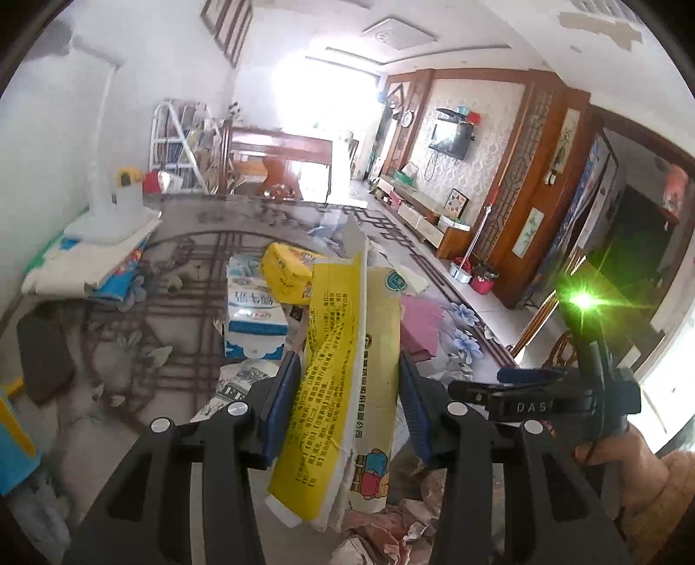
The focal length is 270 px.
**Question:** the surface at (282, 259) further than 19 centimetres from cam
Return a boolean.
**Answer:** True

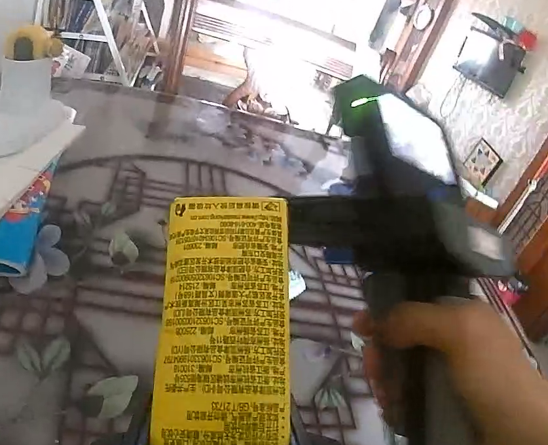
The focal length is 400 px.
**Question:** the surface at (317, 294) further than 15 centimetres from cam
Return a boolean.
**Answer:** True

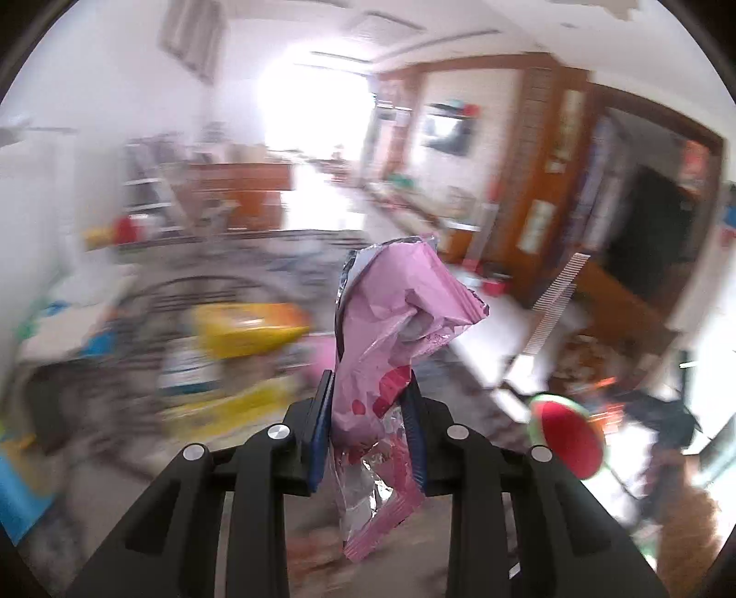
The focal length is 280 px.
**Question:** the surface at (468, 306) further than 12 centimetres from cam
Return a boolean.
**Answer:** False

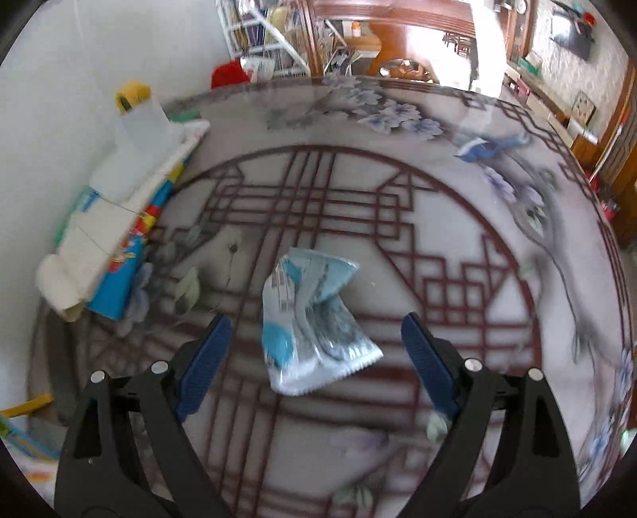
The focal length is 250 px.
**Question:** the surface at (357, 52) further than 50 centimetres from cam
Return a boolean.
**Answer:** True

